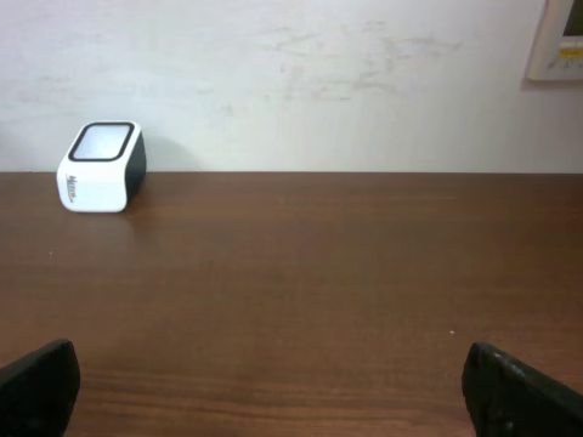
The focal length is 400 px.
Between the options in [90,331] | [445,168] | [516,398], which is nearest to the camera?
[516,398]

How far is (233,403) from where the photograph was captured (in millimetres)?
274

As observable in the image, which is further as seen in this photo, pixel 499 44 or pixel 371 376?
pixel 499 44

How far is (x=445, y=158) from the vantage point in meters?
0.625

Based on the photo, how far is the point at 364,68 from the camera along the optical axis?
21.93 inches

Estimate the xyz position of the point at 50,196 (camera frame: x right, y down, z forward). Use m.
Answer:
(-0.349, -0.033, 0.547)

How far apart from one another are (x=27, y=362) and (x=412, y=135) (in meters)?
0.600

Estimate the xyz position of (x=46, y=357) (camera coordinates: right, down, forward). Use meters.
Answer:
(-0.052, 0.029, 0.080)

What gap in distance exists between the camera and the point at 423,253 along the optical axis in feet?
1.447

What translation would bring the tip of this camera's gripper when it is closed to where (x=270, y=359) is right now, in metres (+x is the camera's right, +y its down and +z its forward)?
(-0.011, 0.076, 0.213)

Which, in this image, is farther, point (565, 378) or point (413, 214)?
point (413, 214)

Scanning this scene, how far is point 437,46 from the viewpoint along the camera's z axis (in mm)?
543

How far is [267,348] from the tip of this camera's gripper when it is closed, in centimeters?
23.4

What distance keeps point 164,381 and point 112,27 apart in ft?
1.569

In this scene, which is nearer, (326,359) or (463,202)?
(326,359)

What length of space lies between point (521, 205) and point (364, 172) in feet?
0.721

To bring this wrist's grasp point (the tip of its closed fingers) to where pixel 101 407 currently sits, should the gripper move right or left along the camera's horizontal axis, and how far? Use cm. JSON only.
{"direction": "left", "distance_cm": 12.7}

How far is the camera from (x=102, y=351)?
0.310m

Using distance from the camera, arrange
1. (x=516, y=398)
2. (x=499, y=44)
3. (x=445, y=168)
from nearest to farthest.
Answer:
(x=516, y=398), (x=499, y=44), (x=445, y=168)

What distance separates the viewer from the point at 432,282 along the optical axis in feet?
1.301

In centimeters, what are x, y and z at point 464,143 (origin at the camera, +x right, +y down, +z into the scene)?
(26.2, -11.4, 61.3)

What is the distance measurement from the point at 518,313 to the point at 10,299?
47.0 cm

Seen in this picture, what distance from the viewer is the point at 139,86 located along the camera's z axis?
0.565 metres

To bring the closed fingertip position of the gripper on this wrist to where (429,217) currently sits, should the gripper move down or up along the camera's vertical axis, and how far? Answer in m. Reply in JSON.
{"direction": "up", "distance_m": 0.035}

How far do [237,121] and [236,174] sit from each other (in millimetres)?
82

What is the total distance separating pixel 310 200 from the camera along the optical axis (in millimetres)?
547

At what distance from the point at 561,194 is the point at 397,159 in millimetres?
228
